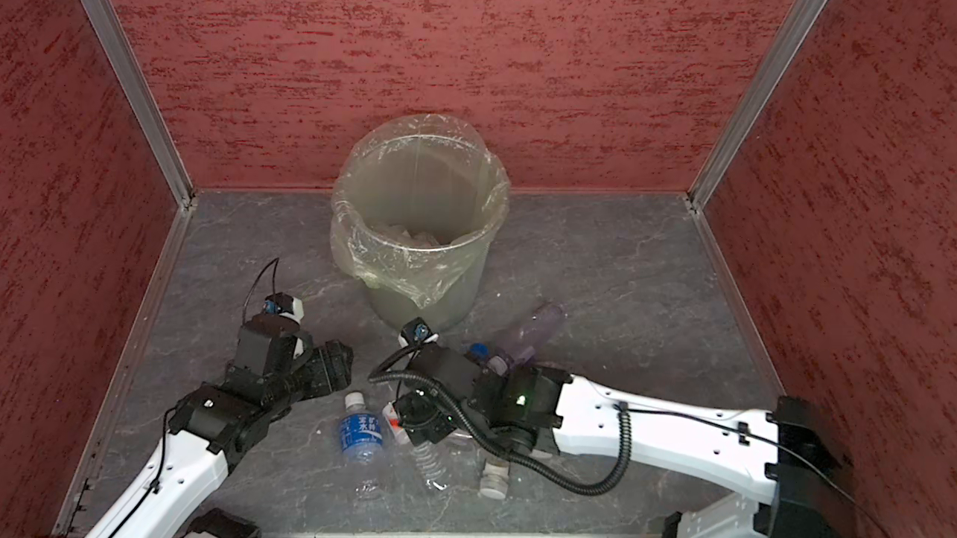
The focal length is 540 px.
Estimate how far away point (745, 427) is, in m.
0.447
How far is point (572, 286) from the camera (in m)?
1.082
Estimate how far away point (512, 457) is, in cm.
51.9
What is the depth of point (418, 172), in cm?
98.1
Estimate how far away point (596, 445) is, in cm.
51.1
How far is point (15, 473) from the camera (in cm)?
76.2
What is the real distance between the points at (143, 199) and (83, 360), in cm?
35.3
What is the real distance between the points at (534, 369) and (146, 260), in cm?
88.9
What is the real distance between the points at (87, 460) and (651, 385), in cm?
98.4
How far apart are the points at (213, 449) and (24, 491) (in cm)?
47.7
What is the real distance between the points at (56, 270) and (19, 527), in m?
0.371
